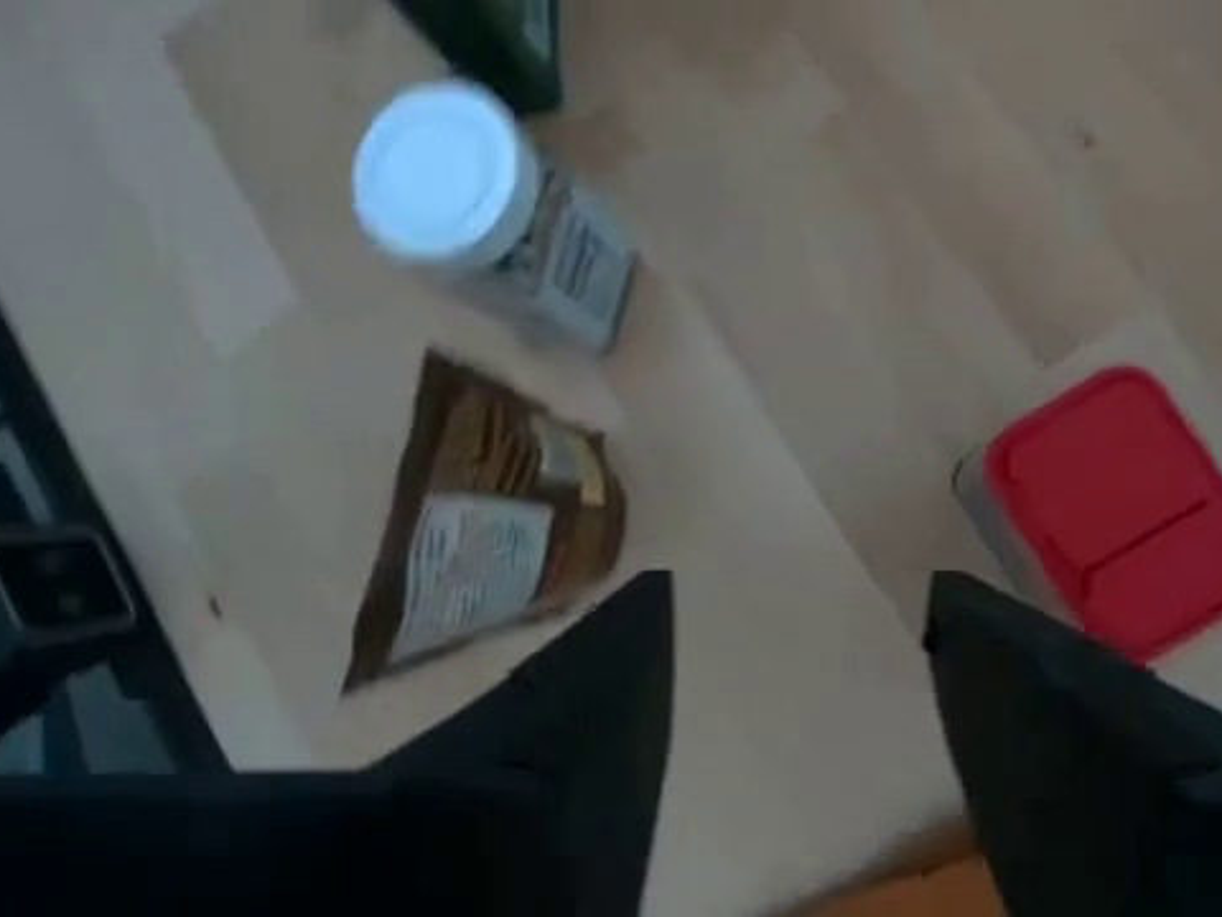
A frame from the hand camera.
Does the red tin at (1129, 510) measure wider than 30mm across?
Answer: Yes.
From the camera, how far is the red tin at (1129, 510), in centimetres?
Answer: 20.1cm.
